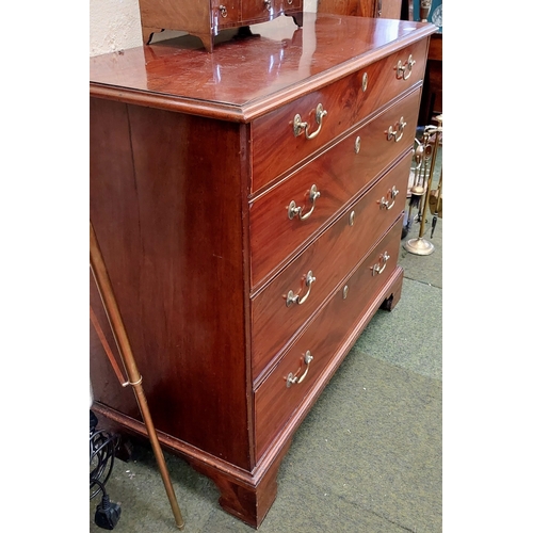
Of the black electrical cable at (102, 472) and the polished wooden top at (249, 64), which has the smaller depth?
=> the polished wooden top
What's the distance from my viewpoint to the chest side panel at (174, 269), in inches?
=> 75.4 inches
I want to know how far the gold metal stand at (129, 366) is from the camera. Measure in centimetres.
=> 187.8 centimetres
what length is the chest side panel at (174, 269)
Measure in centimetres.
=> 82.1 centimetres
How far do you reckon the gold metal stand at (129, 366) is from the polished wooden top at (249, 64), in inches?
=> 30.8 inches
